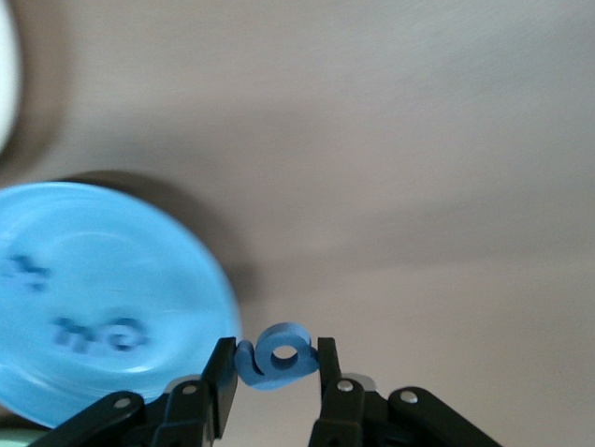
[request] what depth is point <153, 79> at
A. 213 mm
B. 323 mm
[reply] A
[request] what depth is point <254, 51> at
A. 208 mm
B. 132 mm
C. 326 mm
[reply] A
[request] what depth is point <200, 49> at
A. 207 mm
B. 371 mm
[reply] A
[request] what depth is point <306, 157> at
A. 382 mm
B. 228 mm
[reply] B
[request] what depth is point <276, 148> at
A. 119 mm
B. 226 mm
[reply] B
